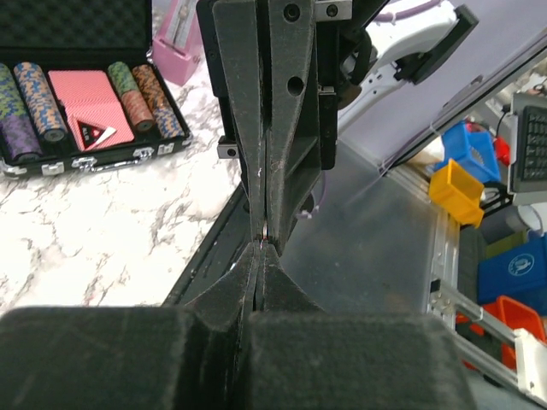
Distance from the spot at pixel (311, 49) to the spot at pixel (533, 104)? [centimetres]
Looks like 59.6 centimetres.

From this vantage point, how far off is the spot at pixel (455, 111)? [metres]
It's roughly 0.751 metres from the lens.

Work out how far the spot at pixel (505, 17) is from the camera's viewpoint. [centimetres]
Approximately 61.6 centimetres.

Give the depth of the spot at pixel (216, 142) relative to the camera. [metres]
Around 0.713 metres.

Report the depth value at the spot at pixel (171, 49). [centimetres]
Depth: 68.0 centimetres.

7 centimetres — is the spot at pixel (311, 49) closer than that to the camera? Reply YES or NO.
NO

